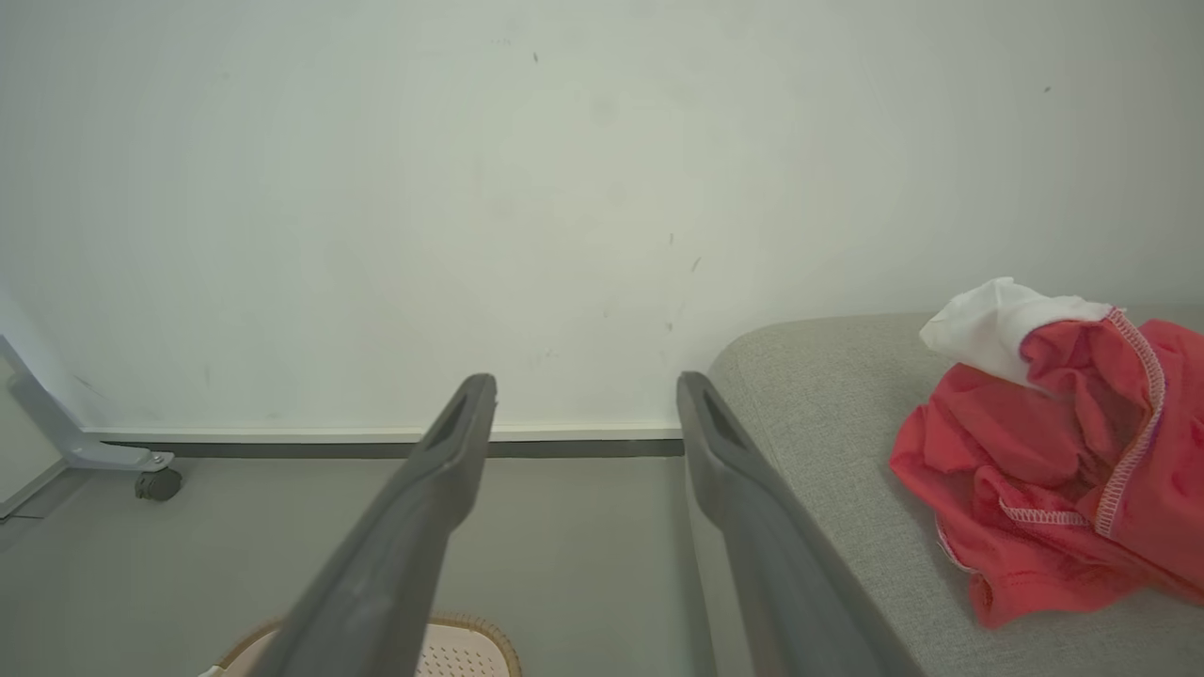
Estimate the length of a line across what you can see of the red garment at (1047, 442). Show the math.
Physical span ≈ 15.0 cm
Edges: (1047, 296), (1047, 609)
Span in the image = 609 - 296 = 313 px
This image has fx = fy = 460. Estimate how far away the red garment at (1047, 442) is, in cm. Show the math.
Depth = focal length × physical span / span in the image = 460 × 15.0 / 313 = 22.0 cm
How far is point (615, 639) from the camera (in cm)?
56.3
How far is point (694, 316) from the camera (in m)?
0.643
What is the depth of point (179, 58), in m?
0.504
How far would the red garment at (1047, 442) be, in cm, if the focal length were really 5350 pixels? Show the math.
Depth = focal length × physical span / span in the image = 5350 × 15.0 / 313 = 256.4 cm
